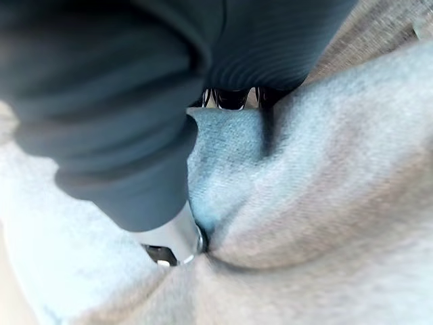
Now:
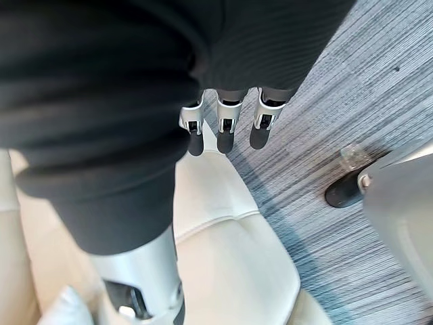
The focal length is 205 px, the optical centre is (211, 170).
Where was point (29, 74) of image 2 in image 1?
on the gripper
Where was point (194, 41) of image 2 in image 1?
on the gripper
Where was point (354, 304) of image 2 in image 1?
out of view
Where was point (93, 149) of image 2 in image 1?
on the gripper
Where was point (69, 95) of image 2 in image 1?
on the gripper
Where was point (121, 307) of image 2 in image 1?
on the gripper
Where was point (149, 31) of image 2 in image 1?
on the gripper
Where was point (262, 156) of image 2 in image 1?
hidden
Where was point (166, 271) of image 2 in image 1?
on the gripper
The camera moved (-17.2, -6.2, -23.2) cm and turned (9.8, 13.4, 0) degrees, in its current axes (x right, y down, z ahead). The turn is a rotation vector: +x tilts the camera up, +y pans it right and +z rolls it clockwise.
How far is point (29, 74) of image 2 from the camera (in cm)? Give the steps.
Match in image 1: it moves with the camera, so can't triangulate
Depth ≈ 3.8 cm
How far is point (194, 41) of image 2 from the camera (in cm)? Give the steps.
Match in image 1: it moves with the camera, so can't triangulate
Depth ≈ 5.4 cm
